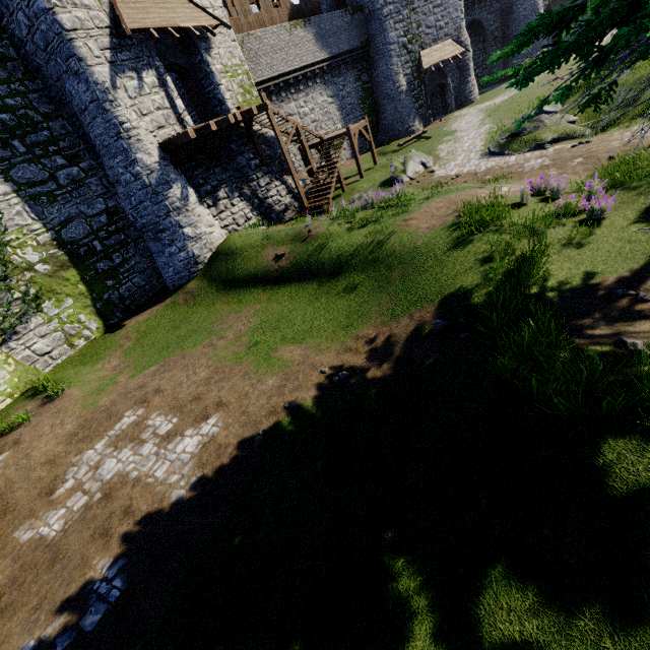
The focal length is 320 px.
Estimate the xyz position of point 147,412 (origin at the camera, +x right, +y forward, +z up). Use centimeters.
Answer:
(-490, 898, -243)

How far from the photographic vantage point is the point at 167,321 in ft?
47.9

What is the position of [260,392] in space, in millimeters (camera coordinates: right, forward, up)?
(-1598, 8055, -1674)

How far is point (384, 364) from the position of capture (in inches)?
287

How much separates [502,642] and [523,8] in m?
51.3

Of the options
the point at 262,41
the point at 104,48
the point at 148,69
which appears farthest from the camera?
the point at 262,41

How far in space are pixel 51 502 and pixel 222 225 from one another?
44.5ft

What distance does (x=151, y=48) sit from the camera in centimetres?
1402

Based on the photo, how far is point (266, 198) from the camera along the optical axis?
19.4 m

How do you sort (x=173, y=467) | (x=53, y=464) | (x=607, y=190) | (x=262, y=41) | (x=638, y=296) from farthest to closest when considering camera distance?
(x=262, y=41) → (x=607, y=190) → (x=53, y=464) → (x=173, y=467) → (x=638, y=296)

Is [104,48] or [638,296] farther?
[104,48]

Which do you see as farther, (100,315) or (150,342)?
(100,315)

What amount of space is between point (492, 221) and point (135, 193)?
1408 centimetres

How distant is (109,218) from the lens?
1540 centimetres

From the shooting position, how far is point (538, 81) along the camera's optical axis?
28188 millimetres

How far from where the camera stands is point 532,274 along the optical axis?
6.96m

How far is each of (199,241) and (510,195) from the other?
13009mm

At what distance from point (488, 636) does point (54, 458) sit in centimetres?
1011

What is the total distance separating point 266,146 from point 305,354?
53.6 ft

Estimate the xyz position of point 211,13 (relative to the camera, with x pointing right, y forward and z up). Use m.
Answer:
(-5.55, 15.92, 15.25)

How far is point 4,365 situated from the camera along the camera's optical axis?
11.8 meters

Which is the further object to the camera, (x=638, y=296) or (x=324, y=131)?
(x=324, y=131)

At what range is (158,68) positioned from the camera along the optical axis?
46.6 feet
